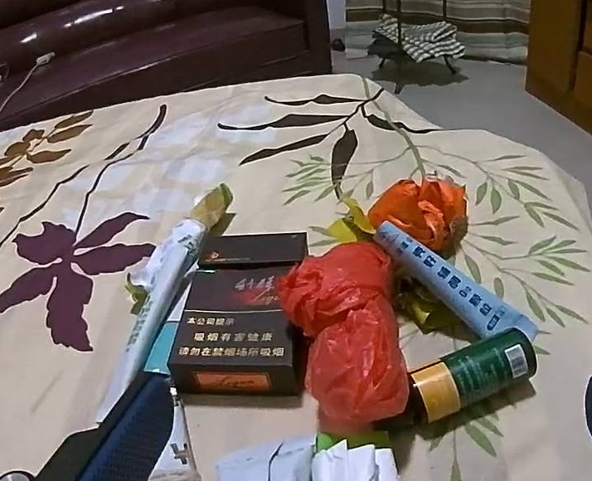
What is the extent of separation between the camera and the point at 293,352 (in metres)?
0.208

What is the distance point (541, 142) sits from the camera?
60.16 inches

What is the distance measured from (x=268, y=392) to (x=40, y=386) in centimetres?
12.2

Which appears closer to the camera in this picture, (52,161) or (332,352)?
(332,352)

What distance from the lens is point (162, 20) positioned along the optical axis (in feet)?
6.415

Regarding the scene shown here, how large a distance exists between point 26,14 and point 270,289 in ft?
7.095

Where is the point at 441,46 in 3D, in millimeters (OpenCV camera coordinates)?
(570, -788, 1896)

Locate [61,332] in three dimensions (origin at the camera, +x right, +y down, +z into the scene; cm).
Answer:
(-13.2, 5.1, 26.0)

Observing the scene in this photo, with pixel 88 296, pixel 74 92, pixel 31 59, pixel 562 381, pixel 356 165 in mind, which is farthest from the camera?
pixel 31 59

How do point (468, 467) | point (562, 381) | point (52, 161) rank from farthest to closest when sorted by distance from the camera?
point (52, 161)
point (562, 381)
point (468, 467)

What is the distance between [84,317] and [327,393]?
16.2 centimetres

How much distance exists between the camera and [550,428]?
17.6cm

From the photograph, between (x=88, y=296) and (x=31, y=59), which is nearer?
(x=88, y=296)

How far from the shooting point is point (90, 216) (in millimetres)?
350

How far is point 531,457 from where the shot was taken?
16.8 centimetres

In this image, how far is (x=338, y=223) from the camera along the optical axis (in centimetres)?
26.0

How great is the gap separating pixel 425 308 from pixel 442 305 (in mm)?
10

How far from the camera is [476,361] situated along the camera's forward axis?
7.28 inches

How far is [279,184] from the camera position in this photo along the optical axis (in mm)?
352

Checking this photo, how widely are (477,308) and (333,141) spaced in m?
0.233

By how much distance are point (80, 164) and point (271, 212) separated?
0.211 metres

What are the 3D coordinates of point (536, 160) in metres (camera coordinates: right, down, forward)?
(0.174, -0.059, 0.338)

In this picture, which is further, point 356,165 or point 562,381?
point 356,165
